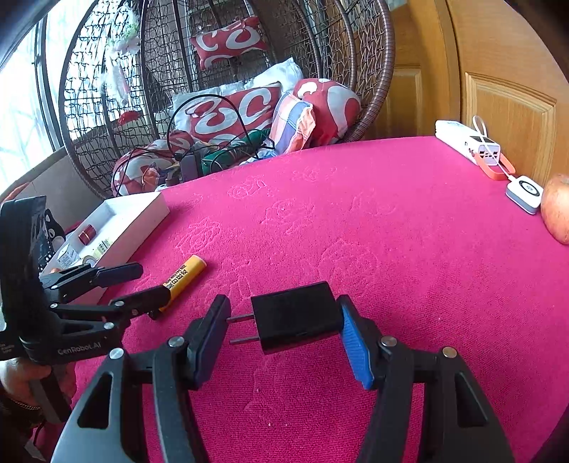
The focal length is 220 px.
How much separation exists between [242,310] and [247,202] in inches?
6.49

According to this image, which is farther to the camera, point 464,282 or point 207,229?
point 207,229

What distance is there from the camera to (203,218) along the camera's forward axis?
0.291 meters

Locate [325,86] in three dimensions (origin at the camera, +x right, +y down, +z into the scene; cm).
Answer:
(8.6, -30.7, 35.2)

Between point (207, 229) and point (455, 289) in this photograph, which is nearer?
point (455, 289)

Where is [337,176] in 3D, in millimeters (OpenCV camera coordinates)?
(78, -91, 292)

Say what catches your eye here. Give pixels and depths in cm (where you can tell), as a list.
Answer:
- black plug adapter (295, 317): 10.0 cm
- apple (558, 208)
- white power bank (466, 142)

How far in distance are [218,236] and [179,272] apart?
6.8cm

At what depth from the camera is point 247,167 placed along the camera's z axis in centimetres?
39.3

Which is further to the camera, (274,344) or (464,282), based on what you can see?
(464,282)

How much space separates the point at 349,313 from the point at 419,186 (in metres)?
0.222

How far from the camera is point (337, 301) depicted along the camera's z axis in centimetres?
10.5

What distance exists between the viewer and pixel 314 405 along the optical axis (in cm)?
10.2

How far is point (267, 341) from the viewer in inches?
3.66

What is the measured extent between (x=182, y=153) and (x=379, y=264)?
681 millimetres

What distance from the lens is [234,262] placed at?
0.692ft

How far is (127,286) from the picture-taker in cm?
22.0

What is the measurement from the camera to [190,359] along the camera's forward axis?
66 mm
